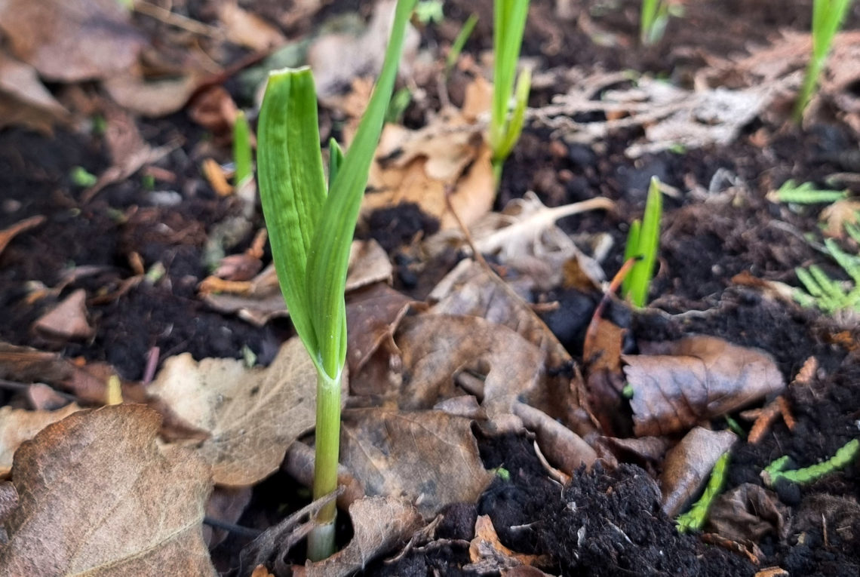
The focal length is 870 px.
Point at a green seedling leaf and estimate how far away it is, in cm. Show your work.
Pixel: (292, 188)
Endpoints: (287, 69), (317, 363)
Span in pixels = sqrt((317 - 287)**2 + (363 - 69)**2) = 296 px
Actual span ~ 4.9 cm
Depth = focal length * actual span / span in pixels = 870 * 4.9 / 296 = 14.4 cm
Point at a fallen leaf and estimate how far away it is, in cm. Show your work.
Pixel: (241, 409)
Endpoints: (151, 394), (314, 415)
Span in pixels = sqrt((314 - 151)**2 + (415 - 394)**2) = 164 px
Actual span ~ 3.6 cm
Depth = focal length * actual span / span in pixels = 870 * 3.6 / 164 = 19.1 cm
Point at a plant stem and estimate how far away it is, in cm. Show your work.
Pixel: (325, 464)
Endpoints: (321, 558), (329, 375)
Span in pixels = sqrt((329 - 321)**2 + (558 - 375)**2) = 183 px
Actual span ~ 3.4 cm
Depth = focal length * actual span / span in pixels = 870 * 3.4 / 183 = 16.2 cm
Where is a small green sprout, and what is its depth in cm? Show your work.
Pixel: (643, 247)
Endpoints: (633, 304), (655, 176)
Span in pixels = sqrt((655 - 633)**2 + (304 - 176)**2) = 130 px
Actual span ~ 3.2 cm
Depth = focal length * actual span / span in pixels = 870 * 3.2 / 130 = 21.4 cm
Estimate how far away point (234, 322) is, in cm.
21.5
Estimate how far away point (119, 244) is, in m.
0.241
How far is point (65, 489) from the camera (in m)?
0.151
